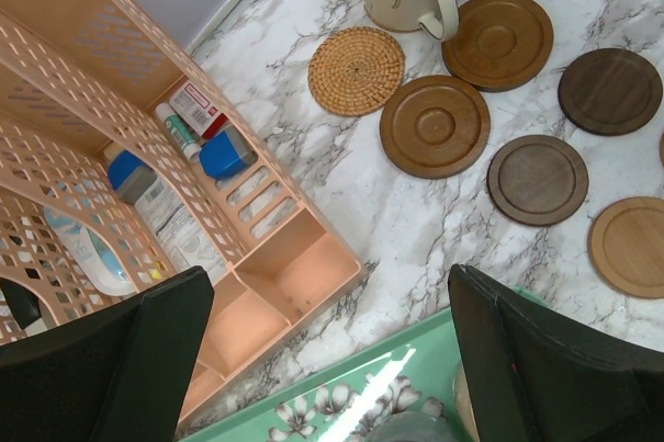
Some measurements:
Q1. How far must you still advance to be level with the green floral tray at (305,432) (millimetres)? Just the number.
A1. 24

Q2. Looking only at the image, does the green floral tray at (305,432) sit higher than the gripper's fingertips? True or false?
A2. False.

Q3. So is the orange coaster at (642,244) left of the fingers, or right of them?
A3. right

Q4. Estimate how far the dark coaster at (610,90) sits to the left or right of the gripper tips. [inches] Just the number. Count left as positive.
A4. -10.1

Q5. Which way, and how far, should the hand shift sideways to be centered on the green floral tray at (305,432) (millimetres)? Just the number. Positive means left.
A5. +34

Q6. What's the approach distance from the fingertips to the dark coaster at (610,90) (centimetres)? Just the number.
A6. 27.2

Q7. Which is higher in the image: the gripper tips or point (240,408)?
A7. The gripper tips.

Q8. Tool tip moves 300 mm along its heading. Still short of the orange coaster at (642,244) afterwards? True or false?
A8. False.

